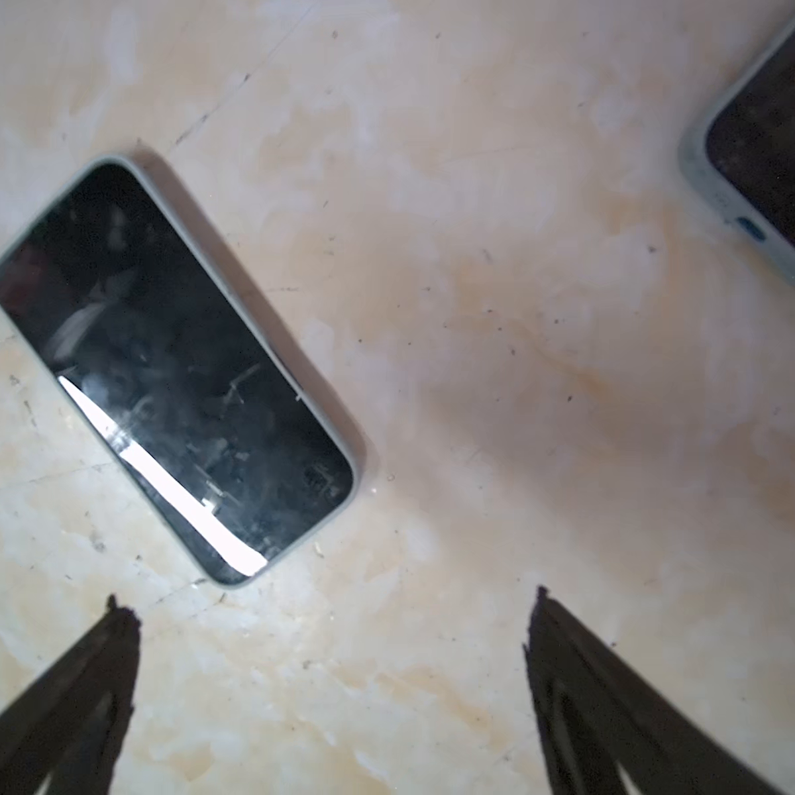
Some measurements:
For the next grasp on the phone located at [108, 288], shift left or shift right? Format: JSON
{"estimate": "left"}
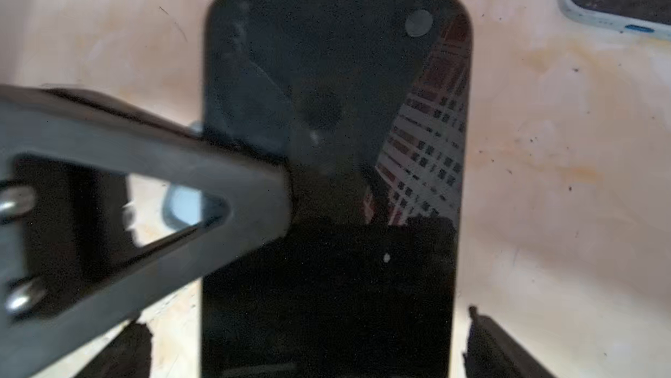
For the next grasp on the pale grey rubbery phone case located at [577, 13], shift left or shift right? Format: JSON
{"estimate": "right"}
